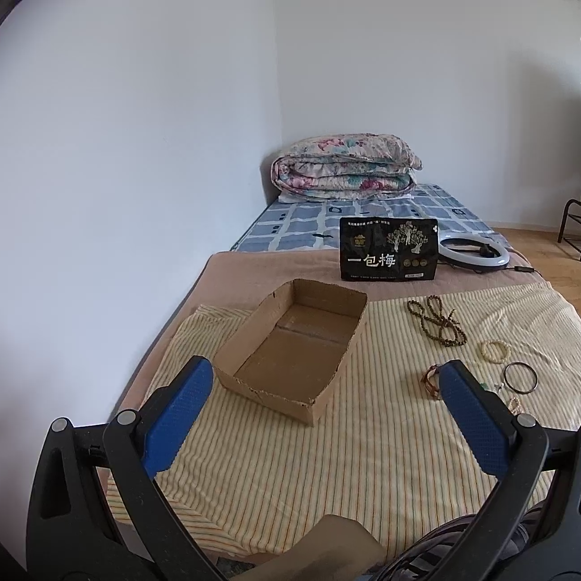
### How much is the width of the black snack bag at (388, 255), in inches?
5.9 inches

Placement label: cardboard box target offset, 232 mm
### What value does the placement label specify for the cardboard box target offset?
The placement label specifies a value of 232 mm.

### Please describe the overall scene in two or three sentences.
The scene shows a bed beside a plain white wall, with a folded floral quilt at its far end and a striped cloth spread over the nearer part. An open cardboard box, a black package, a white ring-shaped object and several pieces of beaded or ring-shaped jewellery rest on the bed. Two dark gripper fingers with blue pads extend into the foreground.

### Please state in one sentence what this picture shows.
The picture shows a gripper with blue pads positioned over a bed on which an open cardboard box, a black package and assorted jewellery have been placed.

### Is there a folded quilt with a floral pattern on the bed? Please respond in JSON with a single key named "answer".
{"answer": "yes"}

